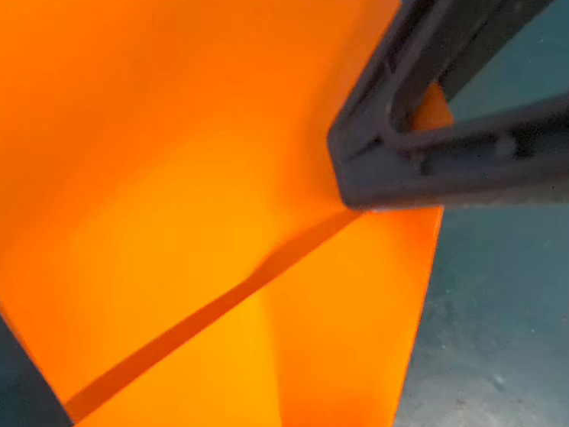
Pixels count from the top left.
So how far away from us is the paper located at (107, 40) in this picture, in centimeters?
The depth is 12.9cm.

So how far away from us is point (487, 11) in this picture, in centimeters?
The depth is 8.2cm.

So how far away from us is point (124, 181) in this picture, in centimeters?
The depth is 12.8cm.

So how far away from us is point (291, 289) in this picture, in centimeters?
The depth is 12.5cm.

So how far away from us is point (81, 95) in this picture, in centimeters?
The depth is 12.9cm.

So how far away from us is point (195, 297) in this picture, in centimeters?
The depth is 12.6cm.

